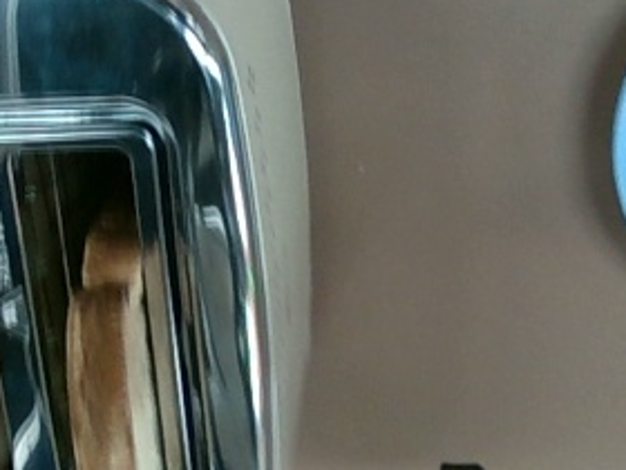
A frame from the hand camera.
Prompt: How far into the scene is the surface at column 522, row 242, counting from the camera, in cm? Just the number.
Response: 43.9

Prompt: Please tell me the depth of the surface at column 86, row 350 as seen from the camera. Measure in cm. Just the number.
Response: 23.4

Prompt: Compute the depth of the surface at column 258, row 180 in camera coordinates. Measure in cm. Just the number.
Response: 26.4

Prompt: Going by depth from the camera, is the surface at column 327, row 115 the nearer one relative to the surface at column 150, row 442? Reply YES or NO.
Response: NO

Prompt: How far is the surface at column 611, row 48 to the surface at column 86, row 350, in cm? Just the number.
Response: 28.3

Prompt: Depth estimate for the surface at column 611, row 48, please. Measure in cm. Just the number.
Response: 40.0

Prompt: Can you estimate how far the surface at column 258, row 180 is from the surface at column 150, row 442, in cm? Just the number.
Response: 8.4

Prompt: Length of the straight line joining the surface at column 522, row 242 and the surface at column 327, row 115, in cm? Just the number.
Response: 11.5

